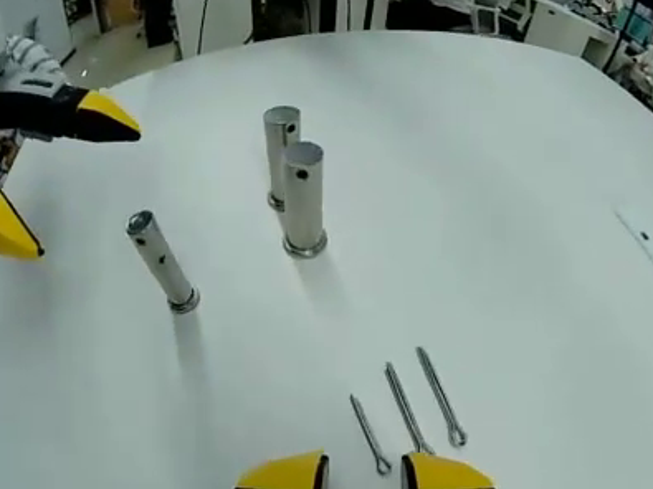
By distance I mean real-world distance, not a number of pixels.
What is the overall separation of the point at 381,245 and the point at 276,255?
2.40 inches

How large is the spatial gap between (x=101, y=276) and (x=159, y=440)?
113mm

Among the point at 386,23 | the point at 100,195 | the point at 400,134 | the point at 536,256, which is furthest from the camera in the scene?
the point at 386,23

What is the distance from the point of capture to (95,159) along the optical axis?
0.274 meters

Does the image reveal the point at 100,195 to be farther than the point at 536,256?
Yes

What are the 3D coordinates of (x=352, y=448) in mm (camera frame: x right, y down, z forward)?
(11, 88, 133)

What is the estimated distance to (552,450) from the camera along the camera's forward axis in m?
0.126

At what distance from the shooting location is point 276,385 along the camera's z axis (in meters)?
0.152

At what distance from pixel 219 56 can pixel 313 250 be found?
369mm

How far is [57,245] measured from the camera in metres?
0.209

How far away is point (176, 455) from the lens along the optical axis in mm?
128

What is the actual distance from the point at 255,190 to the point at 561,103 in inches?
17.51

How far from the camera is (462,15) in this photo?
5.759 ft

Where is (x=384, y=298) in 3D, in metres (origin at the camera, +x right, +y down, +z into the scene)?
(0.031, 0.028, 0.183)

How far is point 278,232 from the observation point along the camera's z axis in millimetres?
211

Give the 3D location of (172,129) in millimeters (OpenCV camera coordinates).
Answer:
(-142, -111, 293)

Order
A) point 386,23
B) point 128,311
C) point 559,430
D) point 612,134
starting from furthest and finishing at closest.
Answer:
point 386,23 → point 612,134 → point 128,311 → point 559,430

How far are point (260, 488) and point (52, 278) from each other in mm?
213

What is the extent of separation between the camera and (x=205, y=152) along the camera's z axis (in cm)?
26.6

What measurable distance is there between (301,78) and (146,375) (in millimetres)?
327

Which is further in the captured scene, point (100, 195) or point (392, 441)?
point (100, 195)

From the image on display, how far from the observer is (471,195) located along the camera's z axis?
239mm

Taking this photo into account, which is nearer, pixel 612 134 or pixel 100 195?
pixel 100 195
